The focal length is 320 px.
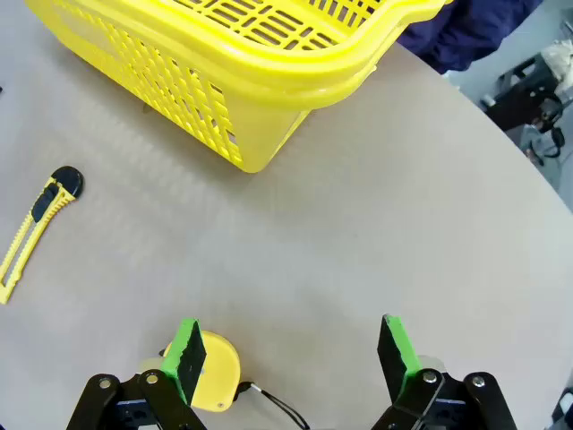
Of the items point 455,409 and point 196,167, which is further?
point 196,167

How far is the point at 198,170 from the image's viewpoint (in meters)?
0.260

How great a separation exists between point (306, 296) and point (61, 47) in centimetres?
37.6

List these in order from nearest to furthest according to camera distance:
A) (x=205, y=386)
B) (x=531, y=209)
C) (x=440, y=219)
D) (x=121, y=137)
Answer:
(x=205, y=386), (x=121, y=137), (x=440, y=219), (x=531, y=209)

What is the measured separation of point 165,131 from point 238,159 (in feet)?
0.280

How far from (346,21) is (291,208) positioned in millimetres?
202

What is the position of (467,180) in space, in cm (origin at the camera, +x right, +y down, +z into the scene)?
(18.5, -4.4, 29.5)

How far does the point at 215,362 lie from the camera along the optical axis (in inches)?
8.48

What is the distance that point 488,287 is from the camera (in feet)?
0.908

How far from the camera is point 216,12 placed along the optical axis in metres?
0.294

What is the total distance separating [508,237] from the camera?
11.44 inches

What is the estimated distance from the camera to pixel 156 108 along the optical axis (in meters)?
0.251

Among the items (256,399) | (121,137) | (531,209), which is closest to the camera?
(256,399)

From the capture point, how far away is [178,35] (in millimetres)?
74

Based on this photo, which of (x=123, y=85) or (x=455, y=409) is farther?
(x=123, y=85)

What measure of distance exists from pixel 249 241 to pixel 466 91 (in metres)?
1.717

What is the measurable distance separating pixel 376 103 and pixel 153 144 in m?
0.212

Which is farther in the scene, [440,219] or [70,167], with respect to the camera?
[440,219]

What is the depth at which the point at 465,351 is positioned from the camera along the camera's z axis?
0.261 m

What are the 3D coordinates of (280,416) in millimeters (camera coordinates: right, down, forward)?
(-5, 155, 231)

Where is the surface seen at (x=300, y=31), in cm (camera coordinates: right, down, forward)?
(1.5, -19.8, 29.5)

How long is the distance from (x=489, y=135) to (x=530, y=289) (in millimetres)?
180

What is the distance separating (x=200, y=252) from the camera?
0.248 m
